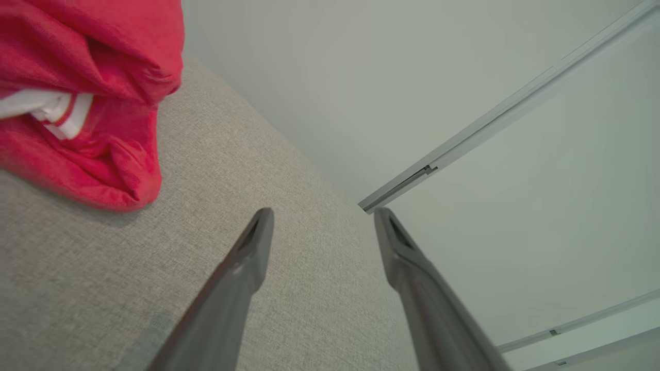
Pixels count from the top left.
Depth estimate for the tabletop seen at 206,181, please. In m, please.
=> About 0.220 meters.
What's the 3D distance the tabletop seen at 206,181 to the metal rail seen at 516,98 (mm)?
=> About 744 millimeters.
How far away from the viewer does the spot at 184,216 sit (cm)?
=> About 18.5 centimeters.
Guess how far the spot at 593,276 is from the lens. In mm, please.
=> About 915 millimeters.
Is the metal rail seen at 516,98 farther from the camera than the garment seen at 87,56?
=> Yes.
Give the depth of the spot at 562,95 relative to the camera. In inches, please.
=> About 23.9 inches.
